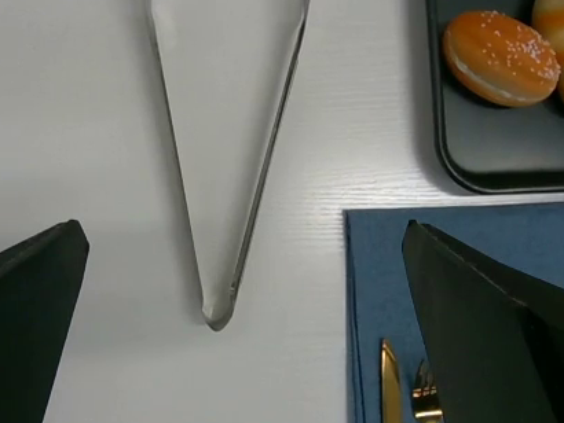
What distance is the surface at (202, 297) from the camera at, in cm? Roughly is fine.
That's 37 centimetres.

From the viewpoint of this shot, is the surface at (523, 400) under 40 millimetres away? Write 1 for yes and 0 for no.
0

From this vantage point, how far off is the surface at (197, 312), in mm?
Around 369 millimetres.

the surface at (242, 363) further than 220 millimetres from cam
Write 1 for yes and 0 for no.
1

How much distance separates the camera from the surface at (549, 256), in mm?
Depth: 394 millimetres.

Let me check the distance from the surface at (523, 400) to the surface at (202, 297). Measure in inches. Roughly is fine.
roughly 12 inches

